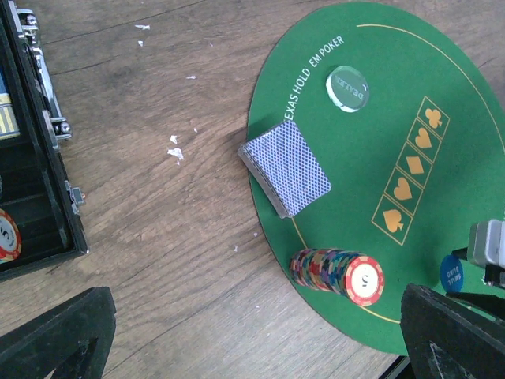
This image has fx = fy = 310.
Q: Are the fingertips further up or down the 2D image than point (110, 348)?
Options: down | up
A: up
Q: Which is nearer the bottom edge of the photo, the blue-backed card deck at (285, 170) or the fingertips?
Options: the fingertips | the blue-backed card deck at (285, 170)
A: the fingertips
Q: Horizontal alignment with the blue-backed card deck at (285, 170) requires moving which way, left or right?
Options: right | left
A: right
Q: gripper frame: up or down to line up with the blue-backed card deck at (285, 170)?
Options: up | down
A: down
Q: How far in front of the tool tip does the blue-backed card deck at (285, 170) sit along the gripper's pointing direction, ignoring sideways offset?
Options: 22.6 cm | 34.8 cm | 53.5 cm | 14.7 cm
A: 22.6 cm
